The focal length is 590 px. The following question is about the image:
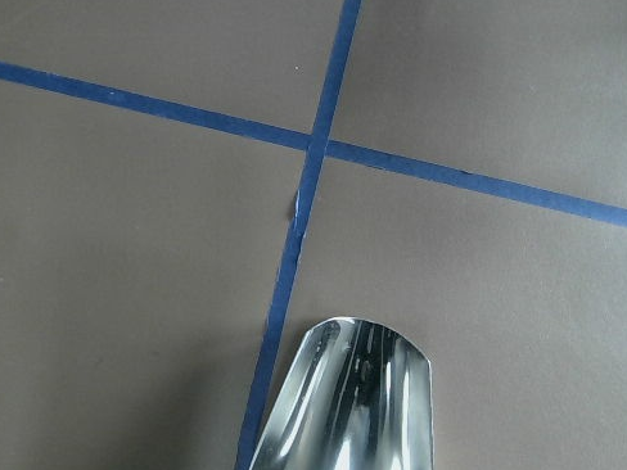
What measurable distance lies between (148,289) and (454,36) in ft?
0.76

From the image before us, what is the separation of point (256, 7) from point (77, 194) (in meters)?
0.15

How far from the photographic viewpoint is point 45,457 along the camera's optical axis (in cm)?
32.6

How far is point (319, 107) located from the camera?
34.7 cm

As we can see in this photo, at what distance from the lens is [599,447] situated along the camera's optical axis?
1.130ft

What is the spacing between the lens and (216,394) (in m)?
0.33

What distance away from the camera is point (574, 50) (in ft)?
1.18

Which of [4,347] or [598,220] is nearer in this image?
[4,347]

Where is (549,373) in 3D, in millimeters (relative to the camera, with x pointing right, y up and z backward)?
(136, -80, -345)

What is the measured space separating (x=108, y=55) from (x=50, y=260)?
0.12 m

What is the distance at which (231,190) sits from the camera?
1.120 feet

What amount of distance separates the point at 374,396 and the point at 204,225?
5.28 inches

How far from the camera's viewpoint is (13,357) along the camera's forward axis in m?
0.33

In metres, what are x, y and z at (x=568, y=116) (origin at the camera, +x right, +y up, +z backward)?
(0.150, 0.070, -0.356)

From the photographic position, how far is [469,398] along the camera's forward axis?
1.121 feet

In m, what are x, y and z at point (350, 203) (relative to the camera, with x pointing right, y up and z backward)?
(0.021, 0.018, -0.345)

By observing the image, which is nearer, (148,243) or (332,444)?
(332,444)

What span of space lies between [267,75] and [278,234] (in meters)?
0.09

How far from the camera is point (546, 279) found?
0.35 meters

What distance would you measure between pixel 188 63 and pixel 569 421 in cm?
30.2

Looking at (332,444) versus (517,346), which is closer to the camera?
(332,444)
